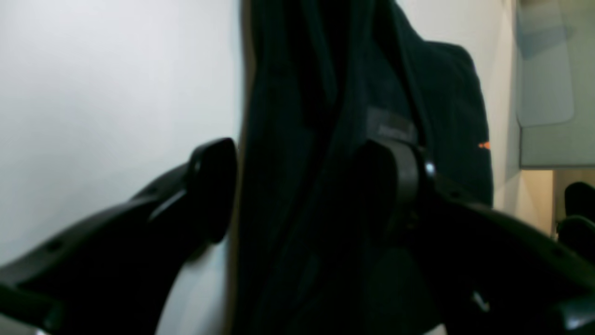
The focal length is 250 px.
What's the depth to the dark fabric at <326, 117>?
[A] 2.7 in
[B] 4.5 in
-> B
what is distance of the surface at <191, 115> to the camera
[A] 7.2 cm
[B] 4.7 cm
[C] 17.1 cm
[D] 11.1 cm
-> D
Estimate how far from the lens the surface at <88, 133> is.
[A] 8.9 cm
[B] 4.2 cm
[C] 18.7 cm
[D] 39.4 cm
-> A
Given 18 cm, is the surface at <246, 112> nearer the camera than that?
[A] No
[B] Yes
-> B
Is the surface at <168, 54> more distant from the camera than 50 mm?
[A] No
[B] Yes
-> B
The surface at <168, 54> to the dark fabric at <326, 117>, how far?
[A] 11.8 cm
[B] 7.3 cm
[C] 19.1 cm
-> B
